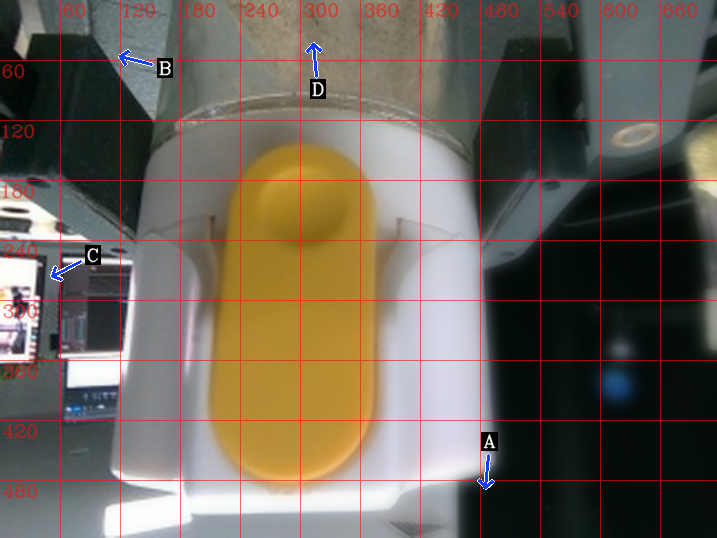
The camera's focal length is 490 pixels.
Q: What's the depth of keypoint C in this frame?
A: 168.2 cm
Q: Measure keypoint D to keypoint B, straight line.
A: 23.1 cm
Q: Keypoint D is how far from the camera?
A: 7.3 cm
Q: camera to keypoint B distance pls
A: 25.6 cm
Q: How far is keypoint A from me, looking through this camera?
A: 152.7 cm
